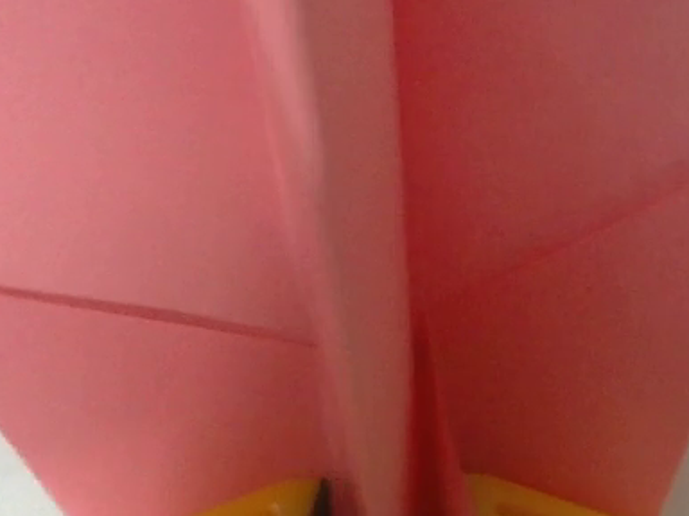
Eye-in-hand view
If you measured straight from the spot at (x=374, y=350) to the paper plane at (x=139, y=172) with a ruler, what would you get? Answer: 42 mm.
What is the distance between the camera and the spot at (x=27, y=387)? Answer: 104 mm.
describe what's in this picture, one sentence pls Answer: A close-up of a folded pinkish-red piece of paper, resembling a paper plane, with yellow gripper fingers at the bottom edge.
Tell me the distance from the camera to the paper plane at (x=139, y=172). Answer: 98 mm.
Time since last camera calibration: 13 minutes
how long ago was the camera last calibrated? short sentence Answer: The camera was last calibrated 13 minutes ago.
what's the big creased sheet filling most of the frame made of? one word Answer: Paper
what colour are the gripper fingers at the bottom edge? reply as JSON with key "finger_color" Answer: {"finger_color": "yellow"}
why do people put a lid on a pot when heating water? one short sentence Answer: A lid traps heat so the water boils faster.
